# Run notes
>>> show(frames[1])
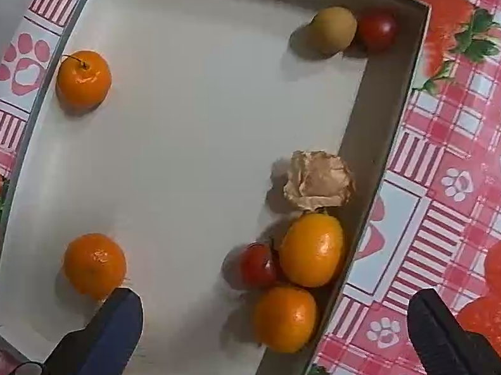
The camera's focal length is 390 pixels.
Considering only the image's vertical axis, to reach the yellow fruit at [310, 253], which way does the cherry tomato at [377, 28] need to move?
down
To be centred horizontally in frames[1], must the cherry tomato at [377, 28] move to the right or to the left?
left
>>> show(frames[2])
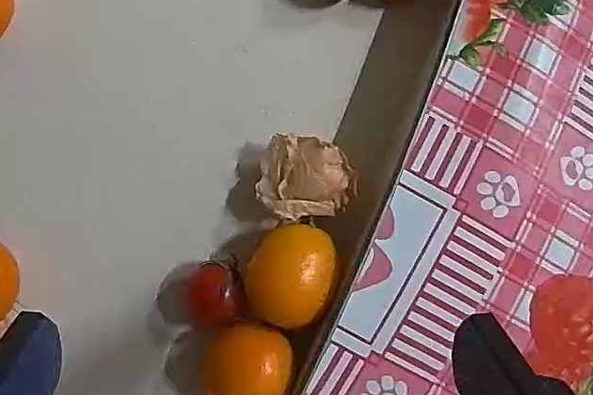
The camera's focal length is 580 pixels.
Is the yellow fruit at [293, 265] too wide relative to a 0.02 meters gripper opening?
yes
